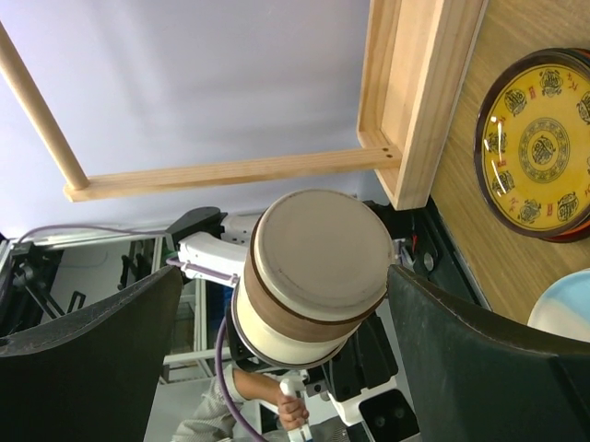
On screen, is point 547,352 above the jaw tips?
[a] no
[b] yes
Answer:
[a] no
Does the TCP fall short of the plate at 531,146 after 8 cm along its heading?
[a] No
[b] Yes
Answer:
[b] Yes
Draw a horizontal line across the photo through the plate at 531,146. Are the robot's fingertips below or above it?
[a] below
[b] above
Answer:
[a] below
